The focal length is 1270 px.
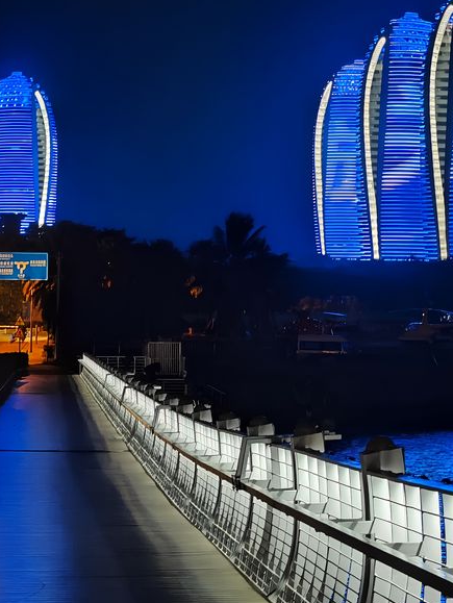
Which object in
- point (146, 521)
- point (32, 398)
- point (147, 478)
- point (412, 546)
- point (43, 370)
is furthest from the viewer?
point (43, 370)

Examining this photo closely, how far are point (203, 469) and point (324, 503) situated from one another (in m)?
5.60

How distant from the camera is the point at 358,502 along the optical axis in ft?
26.7

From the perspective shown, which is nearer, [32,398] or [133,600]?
[133,600]

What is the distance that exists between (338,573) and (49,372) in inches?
2254

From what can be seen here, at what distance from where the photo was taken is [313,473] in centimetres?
929

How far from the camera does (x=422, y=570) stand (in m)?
5.66

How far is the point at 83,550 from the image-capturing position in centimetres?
1210

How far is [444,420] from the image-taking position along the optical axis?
72.1 m

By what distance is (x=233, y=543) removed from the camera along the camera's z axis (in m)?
11.4

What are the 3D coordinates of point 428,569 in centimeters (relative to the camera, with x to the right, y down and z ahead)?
(89, 118, 560)

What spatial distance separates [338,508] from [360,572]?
888 mm

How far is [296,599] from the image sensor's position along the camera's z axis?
29.2ft

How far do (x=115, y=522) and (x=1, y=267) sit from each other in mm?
56131

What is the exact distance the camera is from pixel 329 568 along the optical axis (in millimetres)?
8342

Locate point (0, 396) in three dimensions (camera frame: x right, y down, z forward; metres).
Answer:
(-7.40, 3.10, 41.69)

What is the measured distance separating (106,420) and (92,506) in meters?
16.9

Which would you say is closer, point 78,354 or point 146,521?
point 146,521

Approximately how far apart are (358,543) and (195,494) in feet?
26.5

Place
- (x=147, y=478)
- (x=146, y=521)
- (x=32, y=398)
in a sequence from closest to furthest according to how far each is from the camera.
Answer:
(x=146, y=521) → (x=147, y=478) → (x=32, y=398)

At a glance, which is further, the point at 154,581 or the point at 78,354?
the point at 78,354

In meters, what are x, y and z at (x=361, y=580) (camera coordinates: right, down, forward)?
(0.79, 1.62, 7.38)

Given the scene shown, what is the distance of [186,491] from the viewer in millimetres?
15558
